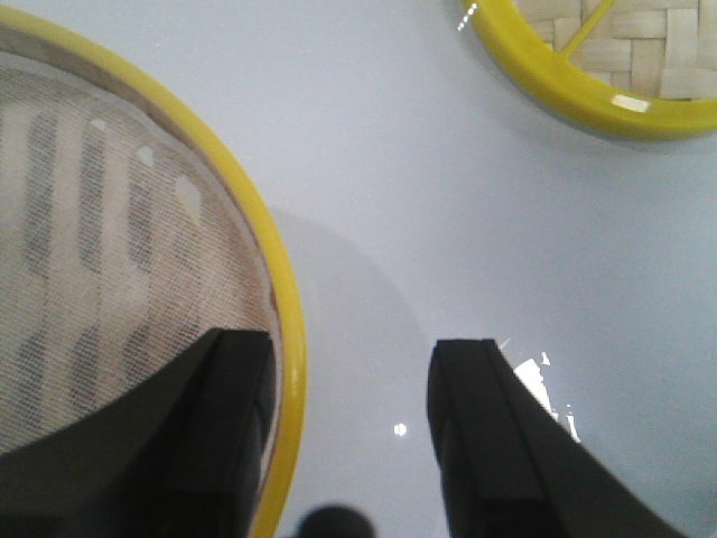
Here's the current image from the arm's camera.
1. Is the spot at (84, 351) nearer the camera than the spot at (667, 376) is?
yes
2. Looking at this photo, is the spot at (508, 371) farther from the camera than the spot at (636, 228)?
no
3. Of the spot at (568, 372) and the spot at (80, 129), is the latter farther from the camera?
no
4. Where along the depth axis is the spot at (592, 147), counting from the camera, in cm?
29.0
5. From the spot at (568, 372), how far is the spot at (636, 228), in cm?
8.3
